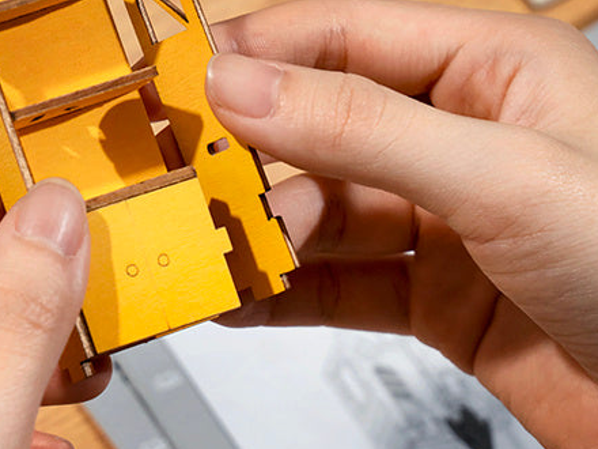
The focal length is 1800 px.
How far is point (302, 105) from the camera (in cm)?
29.3
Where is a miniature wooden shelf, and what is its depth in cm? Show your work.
Position in the image: (82, 98)
Edge pixels: (12, 121), (158, 72)
Span in pixels = sqrt((158 - 12)**2 + (121 - 72)**2) = 154 px
Physical span ~ 2.5 cm
Depth = focal length * physical span / span in pixels = 1800 * 2.5 / 154 = 29.2 cm
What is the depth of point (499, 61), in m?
0.320
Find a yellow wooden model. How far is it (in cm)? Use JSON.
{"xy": [94, 85], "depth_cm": 29.9}
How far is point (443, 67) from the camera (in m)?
0.331
